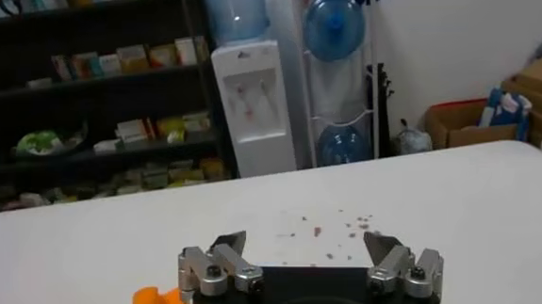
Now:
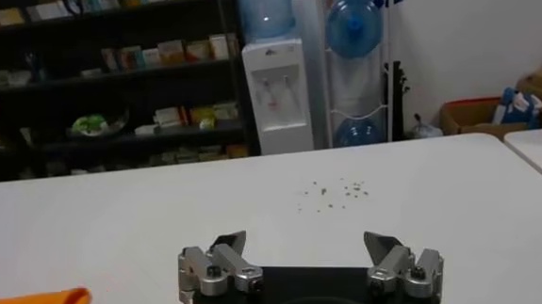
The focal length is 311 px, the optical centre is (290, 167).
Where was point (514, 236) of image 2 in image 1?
out of view
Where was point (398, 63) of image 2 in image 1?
[381, 65]
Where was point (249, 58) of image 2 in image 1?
[219, 63]
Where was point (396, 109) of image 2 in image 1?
[381, 114]
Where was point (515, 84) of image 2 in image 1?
[499, 84]
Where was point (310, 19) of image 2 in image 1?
[285, 19]
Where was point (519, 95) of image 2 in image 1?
[507, 96]
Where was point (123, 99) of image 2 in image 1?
[80, 112]
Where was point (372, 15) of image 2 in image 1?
[354, 13]
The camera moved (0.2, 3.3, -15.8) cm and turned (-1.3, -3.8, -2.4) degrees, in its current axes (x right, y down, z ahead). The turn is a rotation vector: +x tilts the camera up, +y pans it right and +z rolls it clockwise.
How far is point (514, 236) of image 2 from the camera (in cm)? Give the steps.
In image 1: out of view, so can't triangulate
Depth: about 38.1 cm
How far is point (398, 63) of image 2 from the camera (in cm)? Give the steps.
In image 1: (381, 65)
Lens distortion: small
Corrected for the turn = (381, 65) rotated by (1.3, 3.8, 2.4) degrees = (409, 59)
Parallax in x = 409 - 398 = 11 px
Pixels from centre = 409 - 290 = 119 px
Depth = (focal length * move right - pixels from centre * move ahead) / parallax = (311 * 0.2 - 119 * (-15.8)) / 11 = (62.2 - (-1880.2)) / 11 = 1942.4 / 11 = 176.6 cm
